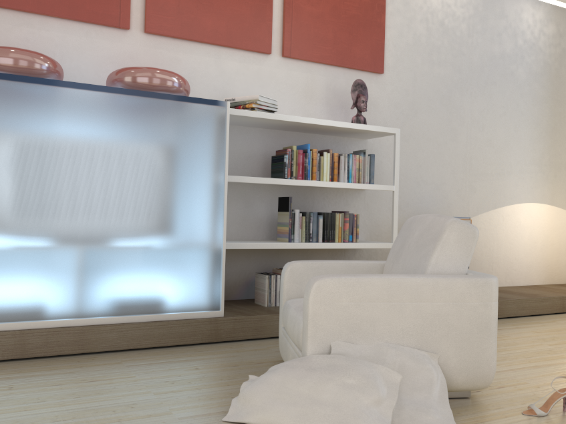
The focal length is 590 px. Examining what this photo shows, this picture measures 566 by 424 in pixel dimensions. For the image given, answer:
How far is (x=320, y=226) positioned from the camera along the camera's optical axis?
4486 millimetres

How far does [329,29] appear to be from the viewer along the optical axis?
4950 millimetres

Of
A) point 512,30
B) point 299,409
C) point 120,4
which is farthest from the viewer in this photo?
point 512,30

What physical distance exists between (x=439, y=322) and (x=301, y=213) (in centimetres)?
204

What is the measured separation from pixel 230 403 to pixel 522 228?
4490 mm

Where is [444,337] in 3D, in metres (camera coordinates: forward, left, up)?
(2.61, -0.71, -0.56)

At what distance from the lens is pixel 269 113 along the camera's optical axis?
4226 millimetres

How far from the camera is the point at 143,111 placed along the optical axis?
3.59m

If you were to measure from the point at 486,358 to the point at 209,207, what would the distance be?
6.29 ft

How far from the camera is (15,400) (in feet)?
8.48

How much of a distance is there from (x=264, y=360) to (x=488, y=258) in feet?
10.9

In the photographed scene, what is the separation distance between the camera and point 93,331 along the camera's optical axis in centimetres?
343

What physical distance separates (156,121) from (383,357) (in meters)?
2.01

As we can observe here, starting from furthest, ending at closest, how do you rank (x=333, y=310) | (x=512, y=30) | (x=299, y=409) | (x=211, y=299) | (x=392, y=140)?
(x=512, y=30)
(x=392, y=140)
(x=211, y=299)
(x=333, y=310)
(x=299, y=409)

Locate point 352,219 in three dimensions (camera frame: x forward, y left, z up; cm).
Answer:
(465, -55, -6)

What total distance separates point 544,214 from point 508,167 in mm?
729

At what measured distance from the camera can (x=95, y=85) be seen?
11.3ft

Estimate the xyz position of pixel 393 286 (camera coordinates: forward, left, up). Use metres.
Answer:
(2.58, -0.48, -0.32)

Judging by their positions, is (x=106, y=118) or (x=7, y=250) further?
(x=106, y=118)

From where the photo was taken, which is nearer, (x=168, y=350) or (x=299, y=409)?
(x=299, y=409)

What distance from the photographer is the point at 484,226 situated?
5.86 metres

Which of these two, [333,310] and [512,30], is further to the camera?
[512,30]

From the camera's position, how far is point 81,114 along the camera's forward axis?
3.42 metres
